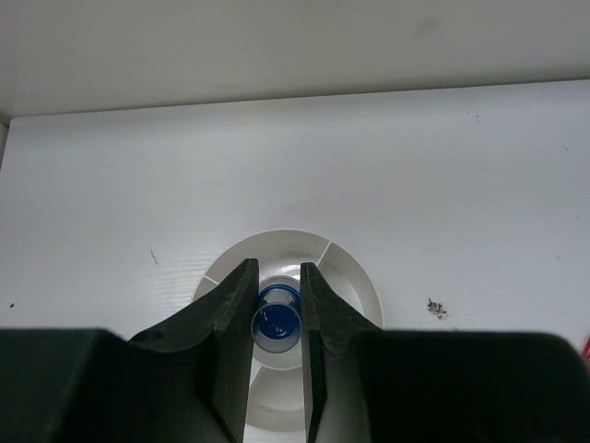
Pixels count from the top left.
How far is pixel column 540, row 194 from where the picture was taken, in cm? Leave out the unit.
38.7
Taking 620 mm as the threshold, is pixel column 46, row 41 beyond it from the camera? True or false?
False.
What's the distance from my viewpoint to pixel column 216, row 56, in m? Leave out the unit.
0.381
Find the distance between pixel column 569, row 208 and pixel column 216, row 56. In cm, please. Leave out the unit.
41.0
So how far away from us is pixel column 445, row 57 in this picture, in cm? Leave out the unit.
39.8
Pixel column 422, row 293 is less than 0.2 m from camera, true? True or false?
False.
